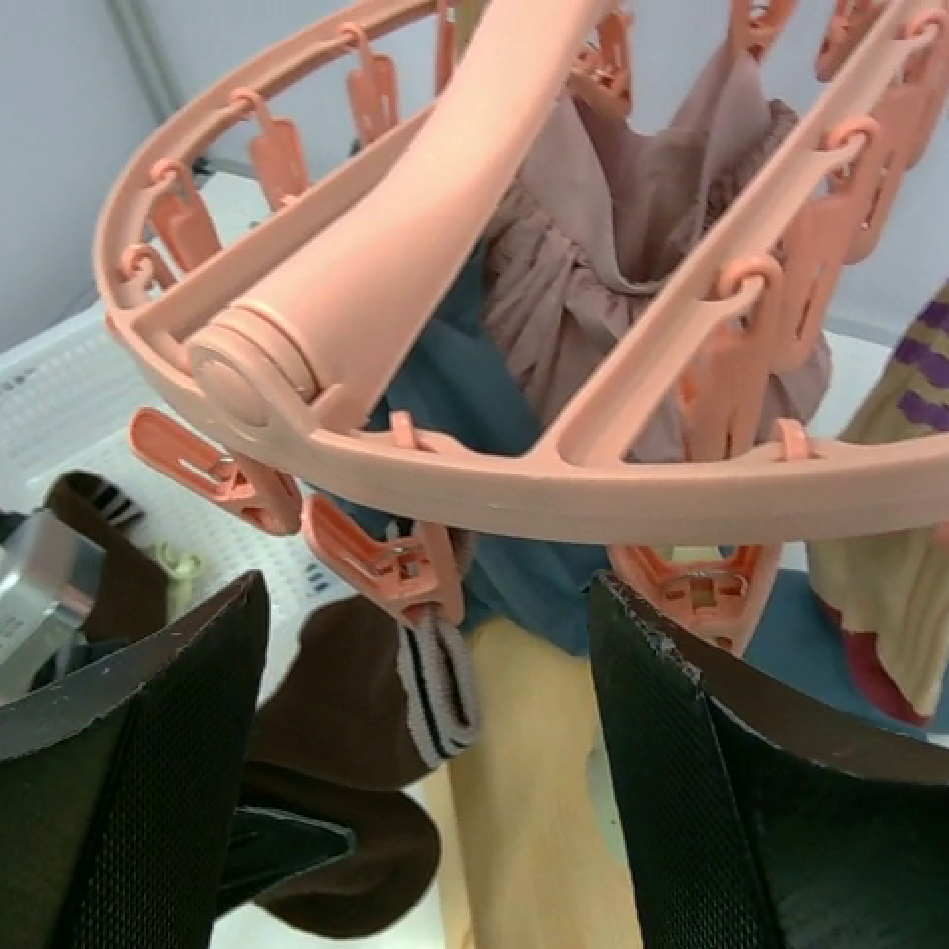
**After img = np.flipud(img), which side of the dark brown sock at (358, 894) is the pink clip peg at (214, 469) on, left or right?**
Left.

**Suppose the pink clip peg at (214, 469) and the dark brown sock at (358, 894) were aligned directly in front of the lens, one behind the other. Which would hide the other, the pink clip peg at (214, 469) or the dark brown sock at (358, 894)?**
The pink clip peg.

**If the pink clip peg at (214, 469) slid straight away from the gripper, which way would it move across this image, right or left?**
Left.

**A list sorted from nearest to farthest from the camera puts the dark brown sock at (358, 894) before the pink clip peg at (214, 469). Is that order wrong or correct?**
Wrong.

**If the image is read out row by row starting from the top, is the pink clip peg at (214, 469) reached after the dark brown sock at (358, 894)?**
No.

